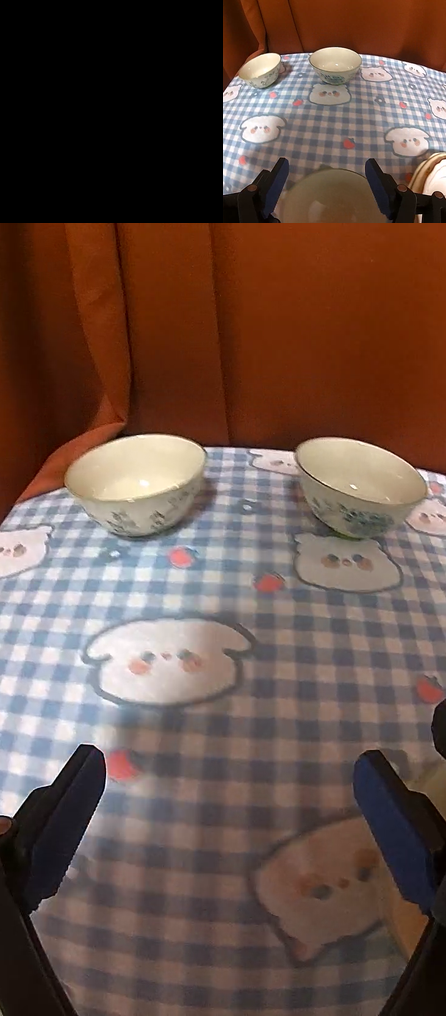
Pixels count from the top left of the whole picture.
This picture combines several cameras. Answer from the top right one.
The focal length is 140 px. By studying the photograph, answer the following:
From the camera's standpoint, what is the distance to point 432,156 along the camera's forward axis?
0.651 ft

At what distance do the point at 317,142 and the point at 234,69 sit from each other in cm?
50.5

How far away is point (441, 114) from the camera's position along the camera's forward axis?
307mm

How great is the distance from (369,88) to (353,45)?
0.191 meters

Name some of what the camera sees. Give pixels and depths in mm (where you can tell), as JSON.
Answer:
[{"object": "orange curtain", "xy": [350, 13], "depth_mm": 338}, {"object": "checked tablecloth", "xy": [327, 129], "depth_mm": 274}, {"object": "translucent amber glass plate", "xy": [334, 213]}]

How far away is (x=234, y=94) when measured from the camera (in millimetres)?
346

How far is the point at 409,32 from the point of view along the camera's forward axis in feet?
1.161

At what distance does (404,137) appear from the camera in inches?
10.31

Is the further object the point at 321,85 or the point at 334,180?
the point at 321,85

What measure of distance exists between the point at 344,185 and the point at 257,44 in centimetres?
59.4

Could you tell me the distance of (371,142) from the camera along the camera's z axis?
25.5 cm

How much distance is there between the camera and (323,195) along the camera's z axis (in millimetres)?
136

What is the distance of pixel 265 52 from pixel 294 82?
0.653 feet

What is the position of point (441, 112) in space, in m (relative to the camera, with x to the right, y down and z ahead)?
(0.313, -0.006, 0.310)

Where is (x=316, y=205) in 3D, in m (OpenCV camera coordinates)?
(-0.020, 0.110, 0.132)

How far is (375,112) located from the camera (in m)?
0.299

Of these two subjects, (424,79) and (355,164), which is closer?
(355,164)
